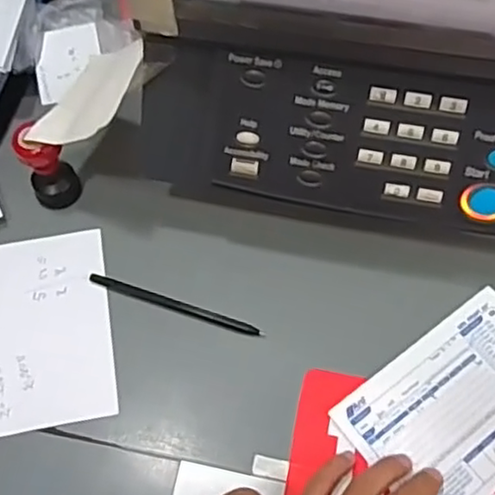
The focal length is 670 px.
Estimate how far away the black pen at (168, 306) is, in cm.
50.0
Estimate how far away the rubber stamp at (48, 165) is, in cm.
52.0
